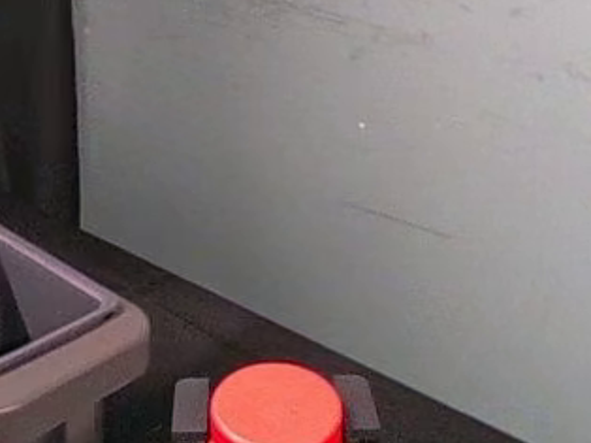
more distant of the surface at (x=495, y=338) / the surface at (x=119, y=106): the surface at (x=119, y=106)
depth of the surface at (x=245, y=229): 89.5 cm
the surface at (x=575, y=261) distance to camera: 69.6 cm
the surface at (x=226, y=82) behind the surface at (x=98, y=345) (depth): 63.4 cm
sensor-to-surface at (x=93, y=153) distance: 100.2 cm
